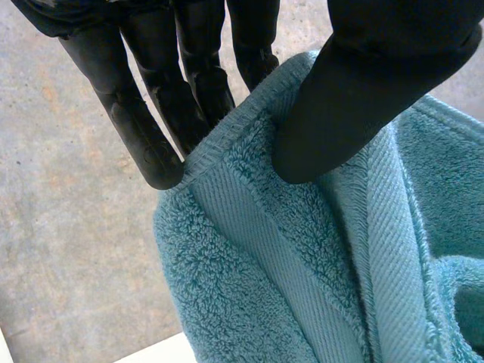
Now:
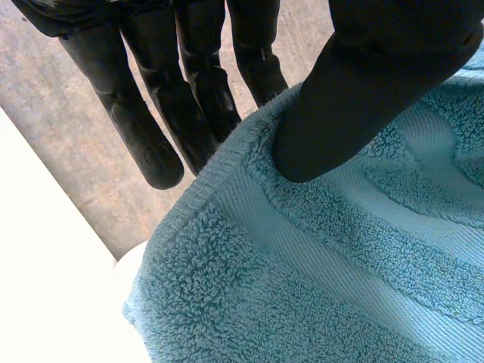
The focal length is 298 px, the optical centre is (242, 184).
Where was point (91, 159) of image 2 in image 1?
[38, 289]
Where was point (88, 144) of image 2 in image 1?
[39, 274]
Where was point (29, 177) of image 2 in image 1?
out of view
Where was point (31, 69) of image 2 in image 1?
[8, 202]
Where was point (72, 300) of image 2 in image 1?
out of view
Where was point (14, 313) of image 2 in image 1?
out of view
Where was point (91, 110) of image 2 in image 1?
[54, 243]
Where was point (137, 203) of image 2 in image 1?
[72, 337]
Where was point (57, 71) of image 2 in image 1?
[33, 206]
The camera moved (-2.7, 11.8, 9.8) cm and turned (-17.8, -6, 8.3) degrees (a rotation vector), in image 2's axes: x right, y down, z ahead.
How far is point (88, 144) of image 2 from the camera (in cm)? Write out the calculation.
Same point in image 1: (39, 274)
Lens distortion: small
Corrected for the turn = (39, 274) rotated by (17.8, 6, -8.3) degrees = (98, 200)
Parallax in y = 200 − 144 = 56 px
Pixels from centre = 200 − 184 = 16 px
Depth = (focal length × move down − pixels from centre × move ahead) / parallax = (298 × 11.8 − 16 × 9.8) / 56 = (3516.4 − 156.8) / 56 = 3359.6 / 56 = 60.0 cm
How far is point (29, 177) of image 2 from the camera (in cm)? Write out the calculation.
Same point in image 1: out of view, so can't triangulate
Depth by eye ≈ 50.9 cm
